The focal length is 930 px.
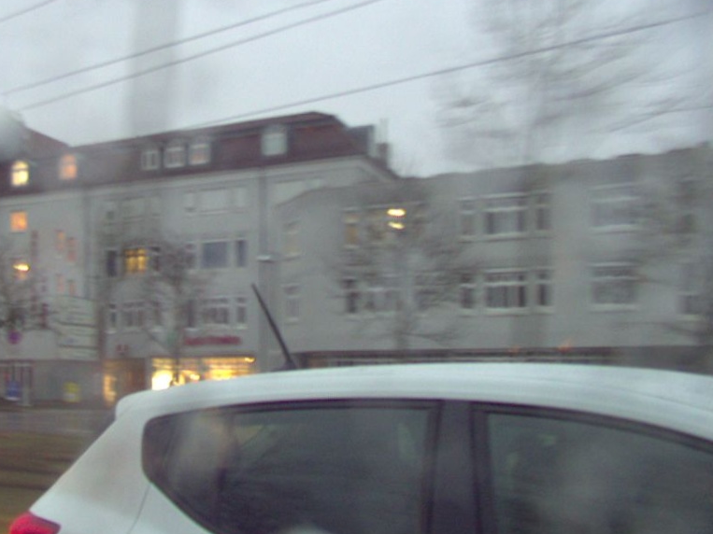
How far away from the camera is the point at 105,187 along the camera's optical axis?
57.5 meters

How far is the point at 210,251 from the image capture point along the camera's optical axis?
55.1 meters

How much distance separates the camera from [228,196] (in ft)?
180

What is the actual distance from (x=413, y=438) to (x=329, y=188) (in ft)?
168

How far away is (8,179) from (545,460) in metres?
63.1

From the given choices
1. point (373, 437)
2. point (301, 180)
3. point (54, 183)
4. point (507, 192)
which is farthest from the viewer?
point (54, 183)

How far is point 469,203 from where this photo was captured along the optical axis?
45.3 m

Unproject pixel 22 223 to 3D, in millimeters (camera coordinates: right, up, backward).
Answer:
(-22929, 3156, -62216)

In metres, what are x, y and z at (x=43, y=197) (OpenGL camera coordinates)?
(-20.19, 4.59, -58.88)

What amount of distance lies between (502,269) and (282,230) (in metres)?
12.1

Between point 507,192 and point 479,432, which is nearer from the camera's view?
point 479,432

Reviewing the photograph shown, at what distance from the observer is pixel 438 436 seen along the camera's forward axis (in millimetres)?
2072

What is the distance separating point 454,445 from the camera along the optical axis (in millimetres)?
2169

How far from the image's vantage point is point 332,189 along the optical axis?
47159mm

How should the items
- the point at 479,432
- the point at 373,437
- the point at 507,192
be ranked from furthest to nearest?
the point at 507,192 → the point at 373,437 → the point at 479,432

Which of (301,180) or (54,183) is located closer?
(301,180)

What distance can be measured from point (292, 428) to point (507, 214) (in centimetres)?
4289

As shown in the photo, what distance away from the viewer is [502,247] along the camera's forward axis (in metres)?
44.5

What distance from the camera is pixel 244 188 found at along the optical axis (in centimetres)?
5470

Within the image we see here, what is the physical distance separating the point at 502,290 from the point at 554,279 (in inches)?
89.4

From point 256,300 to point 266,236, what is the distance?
3.59 m

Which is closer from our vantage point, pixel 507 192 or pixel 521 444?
pixel 521 444

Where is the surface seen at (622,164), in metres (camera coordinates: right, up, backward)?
(10.98, 4.09, -43.36)
